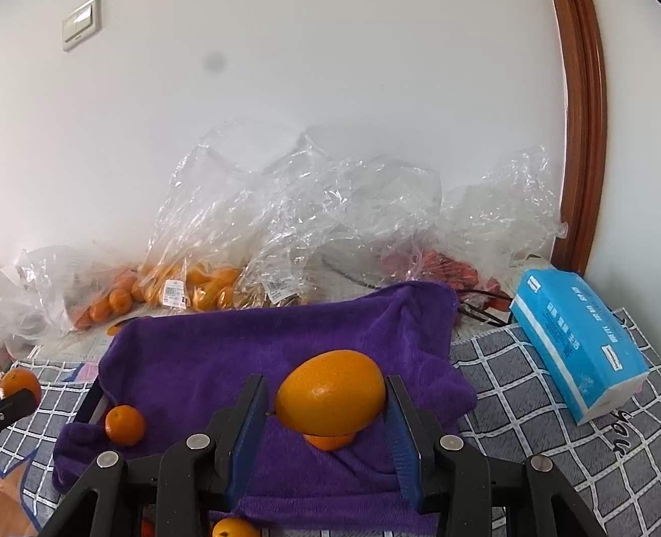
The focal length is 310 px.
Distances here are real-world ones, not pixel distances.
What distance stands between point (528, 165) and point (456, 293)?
0.210 m

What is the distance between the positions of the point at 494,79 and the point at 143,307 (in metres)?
0.639

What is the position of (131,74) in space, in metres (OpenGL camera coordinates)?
(-0.303, 0.316, -0.343)

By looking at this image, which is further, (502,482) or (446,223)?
(446,223)

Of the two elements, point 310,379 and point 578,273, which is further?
point 578,273

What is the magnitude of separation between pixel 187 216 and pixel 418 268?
301 millimetres

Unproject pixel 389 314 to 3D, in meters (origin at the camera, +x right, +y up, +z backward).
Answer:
(0.058, -0.045, -0.300)

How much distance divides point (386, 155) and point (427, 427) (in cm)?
40.0

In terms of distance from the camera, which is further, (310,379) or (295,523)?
(295,523)

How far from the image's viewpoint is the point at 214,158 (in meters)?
0.327

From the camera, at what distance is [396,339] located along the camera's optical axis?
28.5 cm

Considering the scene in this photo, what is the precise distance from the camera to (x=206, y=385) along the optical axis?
272 millimetres

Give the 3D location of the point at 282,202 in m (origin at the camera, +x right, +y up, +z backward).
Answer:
(-0.056, 0.079, -0.362)

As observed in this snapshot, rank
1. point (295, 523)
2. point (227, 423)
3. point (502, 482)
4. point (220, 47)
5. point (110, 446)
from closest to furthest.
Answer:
point (502, 482), point (227, 423), point (295, 523), point (110, 446), point (220, 47)

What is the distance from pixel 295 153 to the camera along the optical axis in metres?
0.405

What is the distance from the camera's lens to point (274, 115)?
39.2 cm

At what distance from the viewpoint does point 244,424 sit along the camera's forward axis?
0.081 metres

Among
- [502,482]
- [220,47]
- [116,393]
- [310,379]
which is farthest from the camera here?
[220,47]

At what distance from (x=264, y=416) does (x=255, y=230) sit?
1.051 feet

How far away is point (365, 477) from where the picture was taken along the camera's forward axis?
7.08 inches

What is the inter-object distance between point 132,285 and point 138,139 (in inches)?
9.30

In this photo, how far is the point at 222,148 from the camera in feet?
1.340

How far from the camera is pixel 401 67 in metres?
0.360
